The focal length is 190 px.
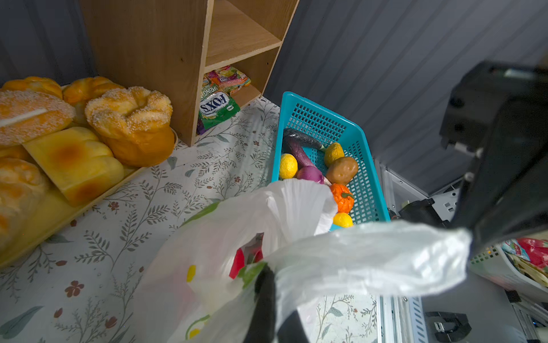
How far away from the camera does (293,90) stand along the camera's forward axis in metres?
0.673

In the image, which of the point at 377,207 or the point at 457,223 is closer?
the point at 457,223

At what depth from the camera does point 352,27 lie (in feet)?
1.699

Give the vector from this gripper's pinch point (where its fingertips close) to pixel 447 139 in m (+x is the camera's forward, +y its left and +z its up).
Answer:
(0.056, -0.137, 0.074)

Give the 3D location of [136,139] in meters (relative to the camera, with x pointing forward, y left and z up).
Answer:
(0.303, 0.218, 0.047)

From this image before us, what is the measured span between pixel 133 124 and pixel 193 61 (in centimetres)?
12.9

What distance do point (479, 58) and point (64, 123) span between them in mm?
860

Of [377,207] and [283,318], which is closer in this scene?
[283,318]

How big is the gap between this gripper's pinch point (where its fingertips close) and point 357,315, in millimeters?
379

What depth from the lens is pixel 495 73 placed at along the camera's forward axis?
0.366 ft

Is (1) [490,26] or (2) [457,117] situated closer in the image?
(2) [457,117]

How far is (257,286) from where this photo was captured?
0.291ft

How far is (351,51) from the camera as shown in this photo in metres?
0.551

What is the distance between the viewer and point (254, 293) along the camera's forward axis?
8.8 centimetres

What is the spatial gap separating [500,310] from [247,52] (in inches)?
36.48

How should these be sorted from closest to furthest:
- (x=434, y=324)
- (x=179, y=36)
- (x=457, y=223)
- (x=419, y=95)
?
(x=457, y=223), (x=179, y=36), (x=434, y=324), (x=419, y=95)

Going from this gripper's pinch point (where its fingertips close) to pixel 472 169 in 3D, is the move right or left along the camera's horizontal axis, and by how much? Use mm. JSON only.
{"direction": "right", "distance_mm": 108}

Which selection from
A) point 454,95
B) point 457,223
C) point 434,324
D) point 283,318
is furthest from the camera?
point 434,324

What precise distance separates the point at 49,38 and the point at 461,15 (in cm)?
82.9

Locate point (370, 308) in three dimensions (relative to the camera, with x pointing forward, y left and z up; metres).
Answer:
(0.387, -0.194, -0.257)

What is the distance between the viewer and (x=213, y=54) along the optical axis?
341mm

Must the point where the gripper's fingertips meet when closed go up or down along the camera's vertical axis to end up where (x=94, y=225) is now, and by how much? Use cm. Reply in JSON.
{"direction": "down", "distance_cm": 2.3}

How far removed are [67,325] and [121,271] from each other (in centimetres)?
6.4

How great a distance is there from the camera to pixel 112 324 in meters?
0.235

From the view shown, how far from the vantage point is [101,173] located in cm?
27.7

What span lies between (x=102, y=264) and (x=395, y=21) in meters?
0.749

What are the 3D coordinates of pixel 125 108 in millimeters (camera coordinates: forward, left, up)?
(322, 250, 100)
